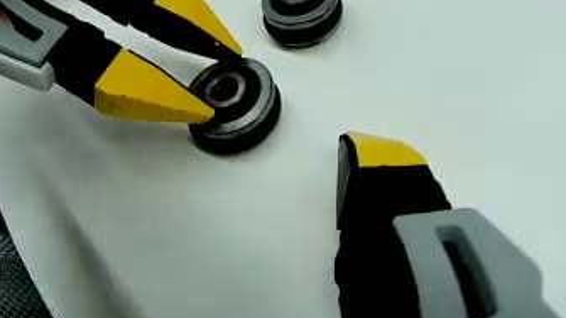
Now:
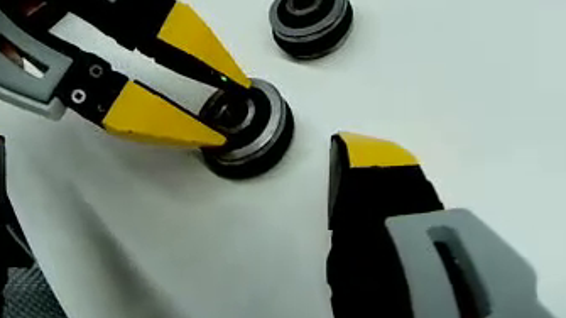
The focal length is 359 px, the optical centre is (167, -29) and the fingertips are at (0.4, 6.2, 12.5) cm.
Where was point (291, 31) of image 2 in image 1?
[282, 18]
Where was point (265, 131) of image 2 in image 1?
[253, 108]
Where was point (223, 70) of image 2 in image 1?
[221, 39]
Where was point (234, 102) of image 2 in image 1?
[225, 77]
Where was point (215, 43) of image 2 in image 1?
[211, 15]
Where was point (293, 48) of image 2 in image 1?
[282, 35]
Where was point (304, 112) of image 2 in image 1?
[291, 95]
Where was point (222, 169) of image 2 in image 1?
[207, 144]
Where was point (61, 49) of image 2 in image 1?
[56, 17]
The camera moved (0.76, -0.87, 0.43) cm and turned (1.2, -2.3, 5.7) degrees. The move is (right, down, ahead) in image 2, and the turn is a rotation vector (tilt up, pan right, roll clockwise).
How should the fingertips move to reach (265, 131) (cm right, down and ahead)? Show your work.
Same point in image 1: (253, 108)
Lens distortion: too large to triangulate
Estimated depth ≈ 12.8 cm
Right of the camera ≈ 3.9 cm
Down from the camera ≈ 6.3 cm
From the fingertips = (right, down, depth) − fingertips = (3.9, 6.3, 12.8) − (0.4, 6.2, 12.5) = (3.5, 0.1, 0.3) cm
Would closing now pinch that exact spot? maybe
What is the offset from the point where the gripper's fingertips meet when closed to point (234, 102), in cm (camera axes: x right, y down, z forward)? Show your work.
Same point in image 1: (225, 77)
Lens distortion: too large to triangulate
Estimated depth ≈ 14.5 cm
Right of the camera ≈ 2.9 cm
Down from the camera ≈ 5.6 cm
From the fingertips = (right, down, depth) − fingertips = (2.9, 5.6, 14.5) − (0.4, 6.2, 12.5) = (2.5, -0.6, 2.0) cm
Would closing now pinch that exact spot? no
